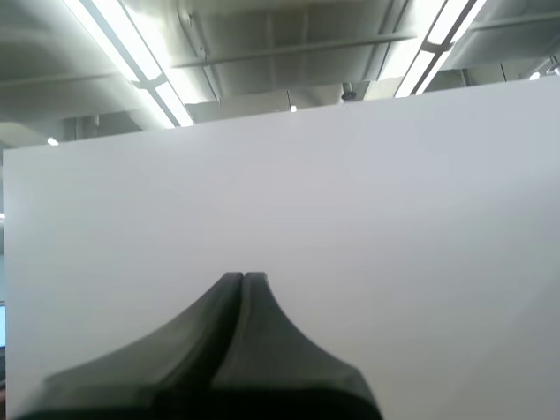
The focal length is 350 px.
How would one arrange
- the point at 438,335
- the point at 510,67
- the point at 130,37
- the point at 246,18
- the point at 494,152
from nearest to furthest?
the point at 438,335 < the point at 494,152 < the point at 130,37 < the point at 246,18 < the point at 510,67

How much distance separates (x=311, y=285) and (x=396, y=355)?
0.176 m

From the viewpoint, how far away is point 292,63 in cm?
251.1

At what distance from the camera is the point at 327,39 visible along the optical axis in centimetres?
228.5

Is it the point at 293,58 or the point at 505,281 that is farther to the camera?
the point at 293,58

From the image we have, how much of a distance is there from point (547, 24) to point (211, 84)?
7.997ft

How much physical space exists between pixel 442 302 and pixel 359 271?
0.471ft

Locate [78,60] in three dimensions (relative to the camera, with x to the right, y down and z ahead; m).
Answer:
(-1.295, -0.962, 2.200)

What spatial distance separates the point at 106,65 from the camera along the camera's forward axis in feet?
7.459

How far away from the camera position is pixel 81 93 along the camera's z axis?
2.548m

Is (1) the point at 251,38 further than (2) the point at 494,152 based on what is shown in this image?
Yes

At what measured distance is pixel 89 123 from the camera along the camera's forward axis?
325.8cm

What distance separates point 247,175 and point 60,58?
7.320ft

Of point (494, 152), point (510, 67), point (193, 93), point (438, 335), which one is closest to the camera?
point (438, 335)

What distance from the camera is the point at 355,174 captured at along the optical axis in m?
0.609

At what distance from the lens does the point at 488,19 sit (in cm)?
224.1

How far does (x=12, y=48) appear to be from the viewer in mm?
2059

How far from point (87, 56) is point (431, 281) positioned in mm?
2442

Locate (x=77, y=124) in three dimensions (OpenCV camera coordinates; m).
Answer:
(-1.948, -0.820, 3.302)

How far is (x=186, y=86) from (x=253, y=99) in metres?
1.151

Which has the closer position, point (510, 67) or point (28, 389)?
point (28, 389)

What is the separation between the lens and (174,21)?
78.69 inches

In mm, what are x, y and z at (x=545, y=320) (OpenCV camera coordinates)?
(434, 182, 550)
